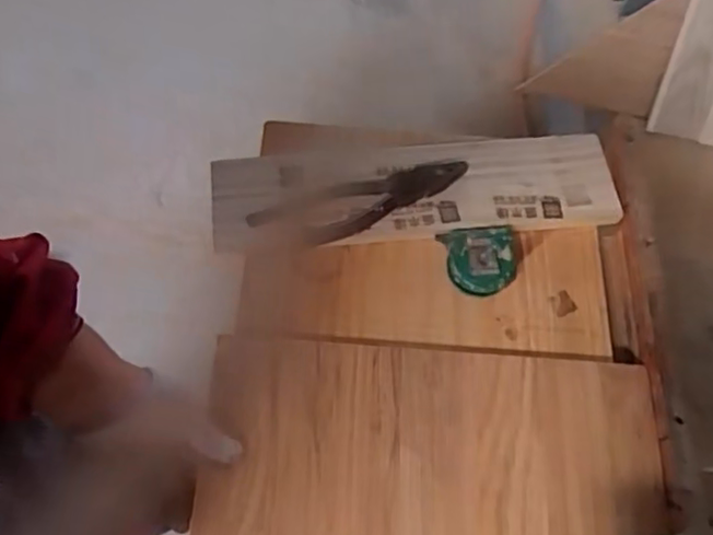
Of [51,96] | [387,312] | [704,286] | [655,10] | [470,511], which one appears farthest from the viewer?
[51,96]

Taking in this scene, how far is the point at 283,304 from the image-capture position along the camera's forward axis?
55.7 cm

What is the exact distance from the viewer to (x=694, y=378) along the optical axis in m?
0.688

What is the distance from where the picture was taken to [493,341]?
1.833ft

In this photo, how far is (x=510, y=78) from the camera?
1.448 metres

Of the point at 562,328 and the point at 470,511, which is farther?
the point at 562,328

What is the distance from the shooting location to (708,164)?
1212mm

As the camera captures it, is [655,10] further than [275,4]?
No

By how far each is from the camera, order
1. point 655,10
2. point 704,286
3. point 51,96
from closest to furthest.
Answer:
point 704,286
point 655,10
point 51,96

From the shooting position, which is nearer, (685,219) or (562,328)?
(562,328)

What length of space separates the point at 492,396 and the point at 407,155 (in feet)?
0.744

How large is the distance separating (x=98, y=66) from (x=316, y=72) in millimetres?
524

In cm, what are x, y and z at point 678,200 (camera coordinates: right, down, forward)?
(58.4, -12.2, 122.4)

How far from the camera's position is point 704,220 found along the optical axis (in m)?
1.194

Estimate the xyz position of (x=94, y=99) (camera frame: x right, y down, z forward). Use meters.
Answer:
(-0.619, -0.398, 1.501)

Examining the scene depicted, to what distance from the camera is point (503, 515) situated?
496 millimetres

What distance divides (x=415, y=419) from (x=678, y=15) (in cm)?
98.9

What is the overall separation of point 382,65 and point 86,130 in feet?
2.336

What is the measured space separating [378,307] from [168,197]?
40.14 inches

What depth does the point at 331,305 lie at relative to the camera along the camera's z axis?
565 mm

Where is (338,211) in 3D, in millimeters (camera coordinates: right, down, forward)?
(-16, -50, 583)

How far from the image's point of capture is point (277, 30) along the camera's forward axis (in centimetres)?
158.0

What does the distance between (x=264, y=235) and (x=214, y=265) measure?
852 millimetres
